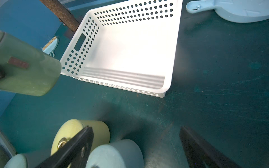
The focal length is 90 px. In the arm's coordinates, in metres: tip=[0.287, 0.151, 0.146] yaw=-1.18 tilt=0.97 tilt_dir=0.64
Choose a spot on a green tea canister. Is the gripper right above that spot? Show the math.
Green tea canister: pixel (29, 72)
Spot straight below the gripper: (157, 133)
Offset right in the picture ≈ -0.172 m
Offset up in the picture ≈ 0.078 m
Picture right, in the arm's axes = (cos(yaw), sin(yaw)) = (cos(-1.18), sin(-1.18)) = (0.381, -0.925)
Picture up, in the arm's axes = (-sin(yaw), cos(yaw)) = (0.925, 0.381)
Move = offset right · picture right + offset up · picture up = -0.172 · (0.381, -0.925) + 0.078 · (0.925, 0.381) = (0.007, 0.189) m
Goal = tip + move = (0.287, 0.151) + (0.007, 0.189) = (0.294, 0.340) m
Distance to move = √(0.007² + 0.189²) = 0.189 m
Lined up (within 0.02 m)? 0.189 ≥ 0.02, so no
